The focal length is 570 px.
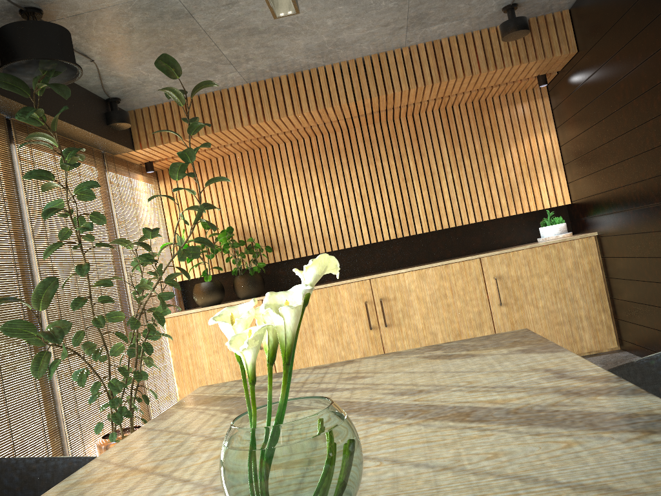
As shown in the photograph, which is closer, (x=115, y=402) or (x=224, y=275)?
(x=115, y=402)

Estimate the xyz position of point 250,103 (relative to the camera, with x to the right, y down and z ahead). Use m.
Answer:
(-0.84, -1.50, 5.97)

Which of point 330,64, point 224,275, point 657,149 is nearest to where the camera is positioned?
point 657,149

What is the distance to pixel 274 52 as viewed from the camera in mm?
5297

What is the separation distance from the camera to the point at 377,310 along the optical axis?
20.8 feet

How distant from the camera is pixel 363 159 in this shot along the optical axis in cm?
698

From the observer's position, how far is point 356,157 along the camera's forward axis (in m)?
6.98

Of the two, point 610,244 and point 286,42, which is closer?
point 286,42

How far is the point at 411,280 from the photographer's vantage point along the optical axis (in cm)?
629

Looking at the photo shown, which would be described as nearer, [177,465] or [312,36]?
[177,465]

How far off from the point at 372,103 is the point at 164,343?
3.52 m

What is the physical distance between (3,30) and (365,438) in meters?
3.47

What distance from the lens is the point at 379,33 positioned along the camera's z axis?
17.5ft

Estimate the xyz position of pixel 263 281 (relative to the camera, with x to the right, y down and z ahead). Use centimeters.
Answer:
(-79, 39, 674)

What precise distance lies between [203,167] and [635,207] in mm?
4826

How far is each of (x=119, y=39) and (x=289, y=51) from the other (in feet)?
5.12

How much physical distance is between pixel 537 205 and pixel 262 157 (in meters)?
3.36

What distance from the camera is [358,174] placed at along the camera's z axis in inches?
275

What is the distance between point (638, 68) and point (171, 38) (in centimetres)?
372

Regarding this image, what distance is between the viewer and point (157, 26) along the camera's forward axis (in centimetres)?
436

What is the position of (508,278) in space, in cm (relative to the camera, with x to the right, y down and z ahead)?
(193, 32, 619)

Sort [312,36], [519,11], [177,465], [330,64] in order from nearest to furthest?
[177,465]
[312,36]
[519,11]
[330,64]

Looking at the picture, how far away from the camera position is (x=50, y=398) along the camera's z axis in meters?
4.28
